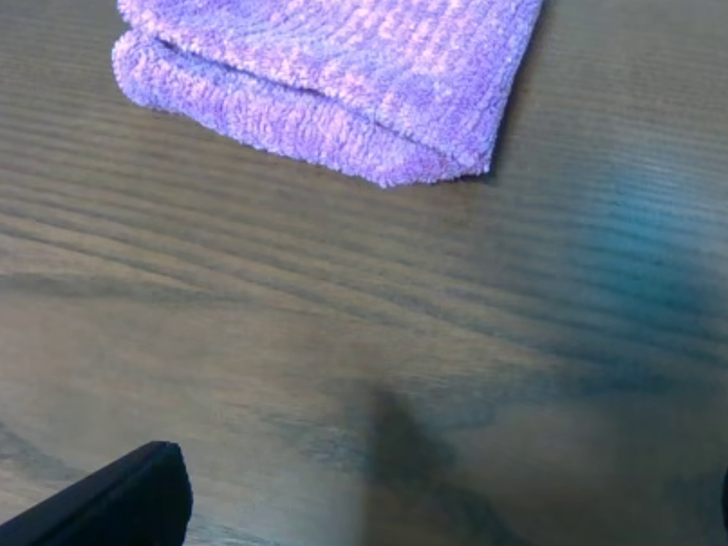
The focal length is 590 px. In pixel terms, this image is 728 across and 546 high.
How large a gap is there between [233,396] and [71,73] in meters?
0.17

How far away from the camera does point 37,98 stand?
0.27 meters

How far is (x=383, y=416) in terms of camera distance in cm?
18.0

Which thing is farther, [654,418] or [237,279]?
[237,279]

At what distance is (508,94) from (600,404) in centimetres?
11.4

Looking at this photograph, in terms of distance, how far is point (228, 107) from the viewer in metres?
0.22

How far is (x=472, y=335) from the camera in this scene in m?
0.19

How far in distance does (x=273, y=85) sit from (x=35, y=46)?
0.453 feet

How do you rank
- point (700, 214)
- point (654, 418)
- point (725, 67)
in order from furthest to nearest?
point (725, 67) → point (700, 214) → point (654, 418)

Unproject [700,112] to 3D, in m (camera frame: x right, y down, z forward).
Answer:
(0.129, -0.062, 0.209)

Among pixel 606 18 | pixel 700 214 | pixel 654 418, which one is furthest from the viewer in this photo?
pixel 606 18

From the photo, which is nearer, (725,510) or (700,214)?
(725,510)

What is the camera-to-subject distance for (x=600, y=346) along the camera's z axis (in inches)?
6.96

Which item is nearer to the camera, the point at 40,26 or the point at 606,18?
the point at 606,18

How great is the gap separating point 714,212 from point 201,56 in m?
0.19

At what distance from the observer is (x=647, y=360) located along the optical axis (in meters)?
0.17

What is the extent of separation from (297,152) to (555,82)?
106 mm

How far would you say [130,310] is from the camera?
8.37 inches

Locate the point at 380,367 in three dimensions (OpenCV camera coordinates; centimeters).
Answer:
(0.6, 3.0, 18.7)

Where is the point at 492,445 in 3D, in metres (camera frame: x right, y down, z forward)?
(0.038, 0.051, 0.170)

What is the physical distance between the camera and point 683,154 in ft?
0.66

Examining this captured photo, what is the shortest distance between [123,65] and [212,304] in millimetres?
98

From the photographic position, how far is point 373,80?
201 millimetres
